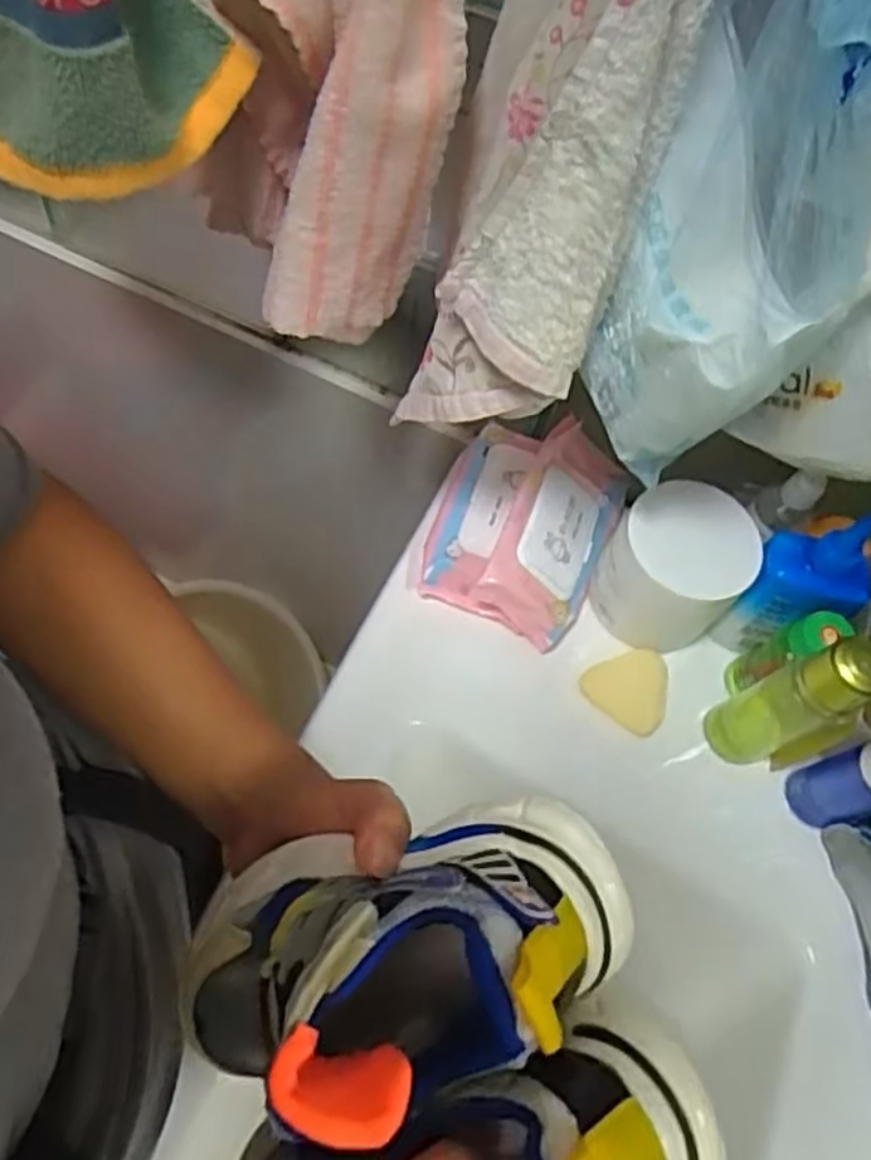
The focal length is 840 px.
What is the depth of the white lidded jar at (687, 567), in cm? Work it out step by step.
Edge pixels: (732, 496), (613, 637)
Actual size: about 13.2 cm
Size in pixels = sqrt((732 - 613)^2 + (637 - 496)^2) = 185 px
Depth = focal length * actual size / size in pixels = 840 * 13.2 / 185 = 59.9 cm
